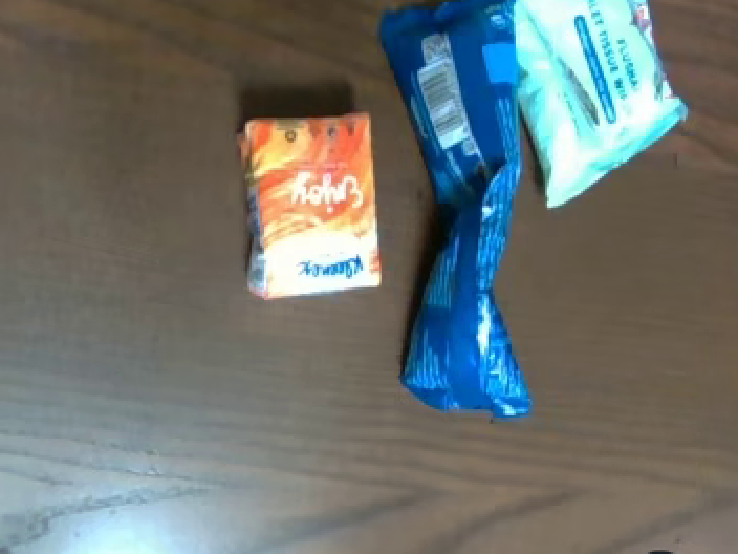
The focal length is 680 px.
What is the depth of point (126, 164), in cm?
29.1
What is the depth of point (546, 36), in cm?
29.2
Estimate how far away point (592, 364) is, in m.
0.36
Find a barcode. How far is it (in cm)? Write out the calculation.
Position in the image: (441, 87)
Edge pixels: (433, 64), (455, 143)
Size in the image = sqrt((455 - 433)**2 + (143 - 64)**2) = 82 px
Real size ~ 3.5 cm
Depth = focal length * real size / size in the image = 680 * 3.5 / 82 = 29.0 cm
